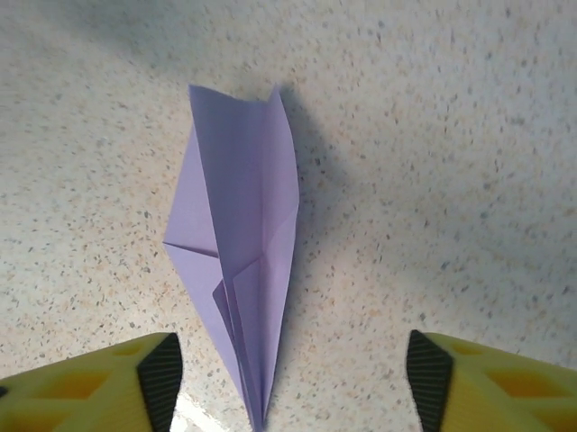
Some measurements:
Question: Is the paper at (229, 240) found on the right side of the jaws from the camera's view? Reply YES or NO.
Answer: NO.

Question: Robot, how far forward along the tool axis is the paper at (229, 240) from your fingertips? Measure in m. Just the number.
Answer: 0.104

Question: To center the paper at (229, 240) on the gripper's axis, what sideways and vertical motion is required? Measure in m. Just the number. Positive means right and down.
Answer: -0.036, 0.026

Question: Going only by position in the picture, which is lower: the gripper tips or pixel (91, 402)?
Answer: Pixel (91, 402).

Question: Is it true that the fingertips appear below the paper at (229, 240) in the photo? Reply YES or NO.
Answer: YES.

